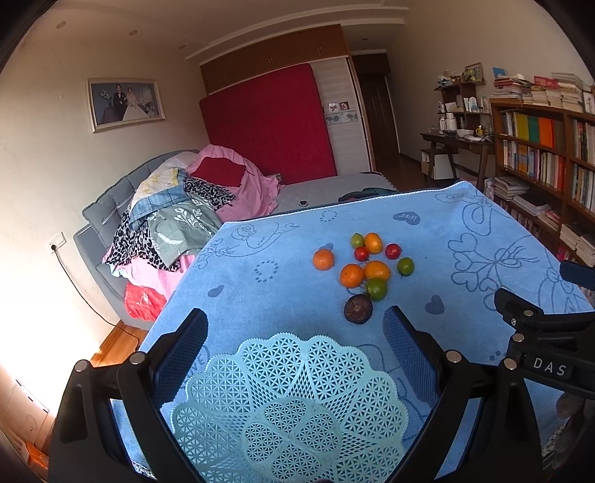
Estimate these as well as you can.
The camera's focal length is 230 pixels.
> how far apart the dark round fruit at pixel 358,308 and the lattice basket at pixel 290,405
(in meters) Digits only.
0.153
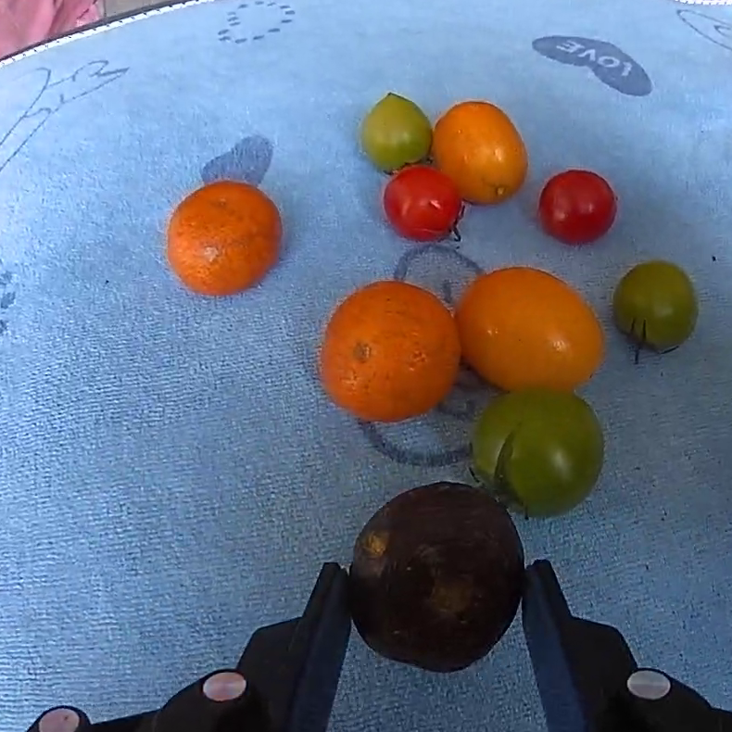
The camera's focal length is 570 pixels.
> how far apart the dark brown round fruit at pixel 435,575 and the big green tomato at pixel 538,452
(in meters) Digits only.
0.045
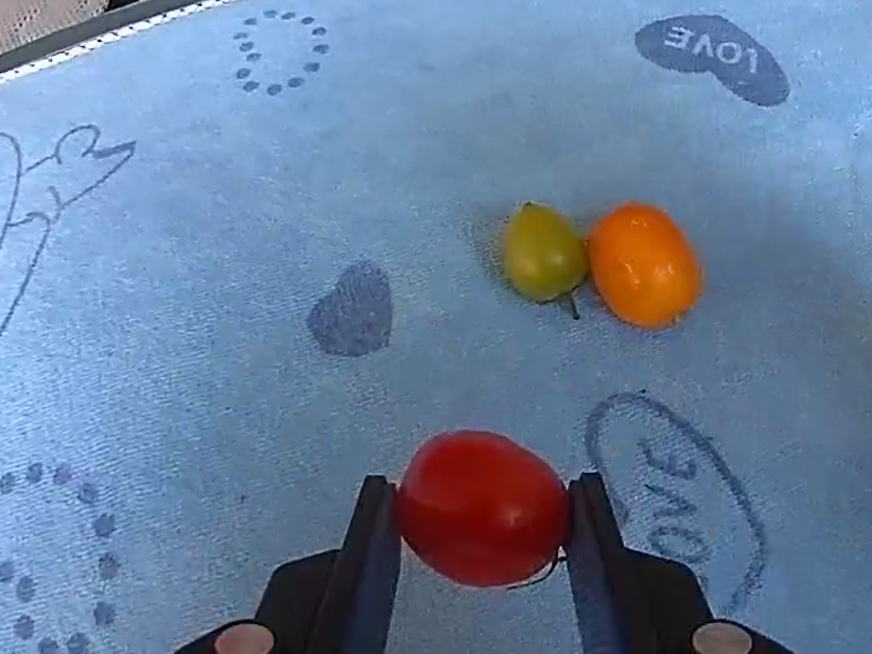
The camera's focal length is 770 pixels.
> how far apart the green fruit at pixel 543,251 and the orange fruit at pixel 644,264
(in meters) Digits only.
0.033
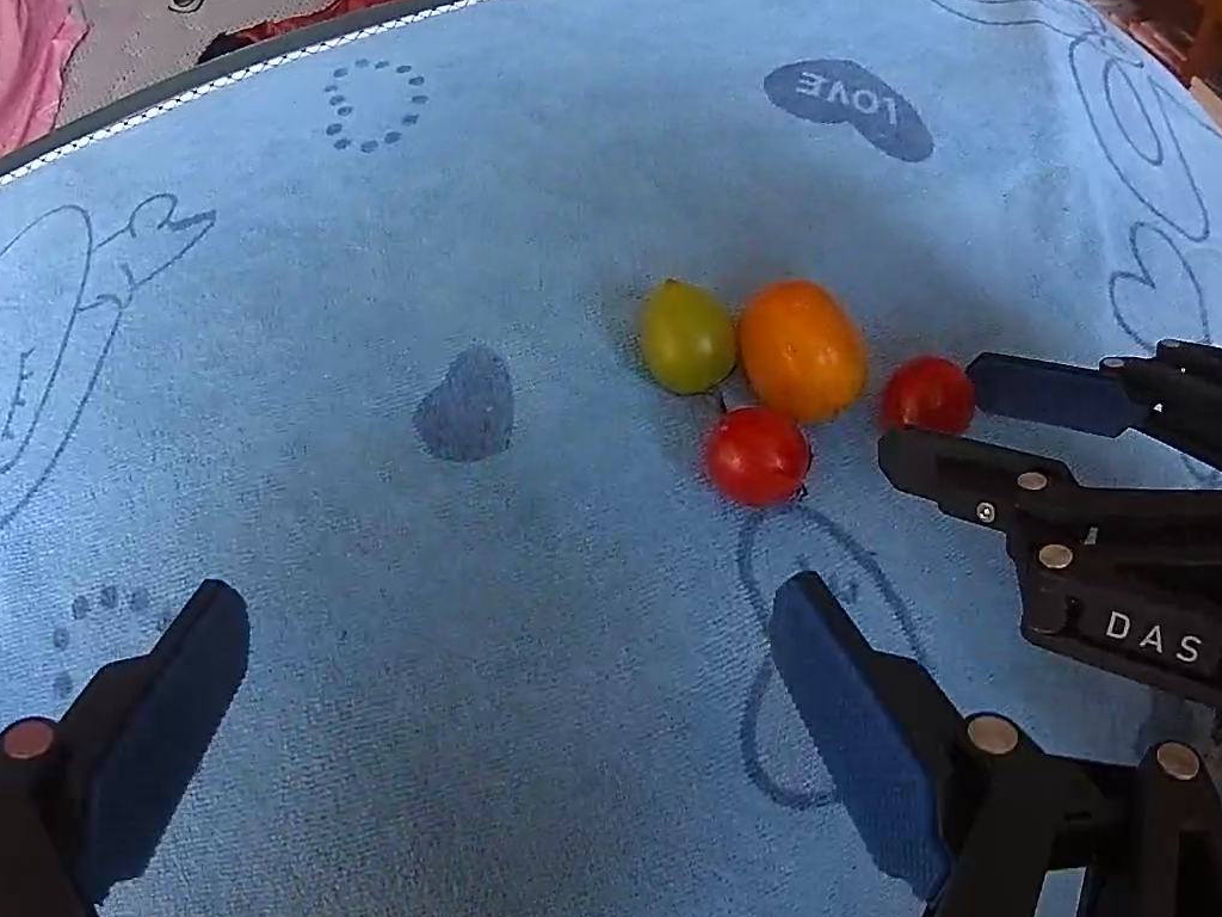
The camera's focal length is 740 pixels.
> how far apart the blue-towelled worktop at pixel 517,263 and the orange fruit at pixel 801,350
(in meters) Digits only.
0.100
